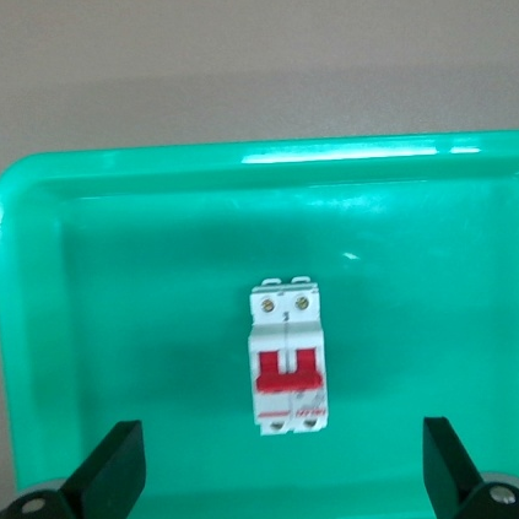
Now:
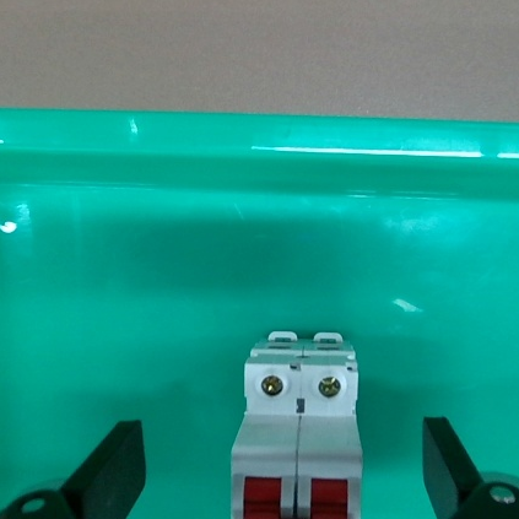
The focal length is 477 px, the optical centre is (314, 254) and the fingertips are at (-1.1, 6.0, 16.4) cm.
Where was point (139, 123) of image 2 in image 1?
[165, 153]
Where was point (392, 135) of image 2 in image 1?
[329, 148]
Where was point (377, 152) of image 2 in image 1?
[321, 160]
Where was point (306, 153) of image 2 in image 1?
[276, 164]
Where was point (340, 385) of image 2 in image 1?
[308, 302]
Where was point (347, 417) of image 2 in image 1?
[314, 320]
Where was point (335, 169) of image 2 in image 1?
[296, 171]
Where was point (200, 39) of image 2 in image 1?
[198, 91]
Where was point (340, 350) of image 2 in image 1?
[308, 283]
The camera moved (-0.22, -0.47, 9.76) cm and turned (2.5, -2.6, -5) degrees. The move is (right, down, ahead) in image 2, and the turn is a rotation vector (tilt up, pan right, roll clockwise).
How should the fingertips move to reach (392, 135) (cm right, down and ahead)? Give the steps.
In image 1: (329, 148)
Lens distortion: small
Without the rotation = (329, 148) rotated by (-2.5, 2.6, 5) degrees = (359, 172)
Parallax in y = 172 - 135 = 37 px
Pixels from centre = 172 - 254 = -82 px
Depth = (focal length × move down - pixels from centre × move ahead) / parallax = (477 × (-0.47) - (-82) × 9.76) / 37 = (-224.19 - (-800.32)) / 37 = 576.13 / 37 = 15.6 cm
Right of the camera = (x - centre x) × depth / focal length = (392 - 314) × 15.6 / 477 = 2.6 cm
Down from the camera = (y - centre y) × depth / focal length = (135 - 254) × 15.6 / 477 = -3.9 cm
From the fingertips = (right, down, depth) - fingertips = (2.6, -3.9, 15.6) - (-1.1, 6.0, 16.4) = (3.7, -9.9, -0.8) cm
Between the fingers? no
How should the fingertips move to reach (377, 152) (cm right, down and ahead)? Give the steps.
In image 1: (321, 160)
Lens distortion: small
Without the rotation = (321, 160) rotated by (-2.5, 2.6, 5) degrees = (350, 183)
Parallax in y = 183 - 152 = 31 px
Pixels from centre = 183 - 254 = -71 px
Depth = (focal length × move down - pixels from centre × move ahead) / parallax = (477 × (-0.47) - (-71) × 9.76) / 31 = (-224.19 - (-692.96)) / 31 = 468.77 / 31 = 15.1 cm
Right of the camera = (x - centre x) × depth / focal length = (377 - 314) × 15.1 / 477 = 2.0 cm
Down from the camera = (y - centre y) × depth / focal length = (152 - 254) × 15.1 / 477 = -3.2 cm
From the fingertips = (right, down, depth) - fingertips = (2.0, -3.2, 15.1) - (-1.1, 6.0, 16.4) = (3.1, -9.2, -1.3) cm
Between the fingers? no
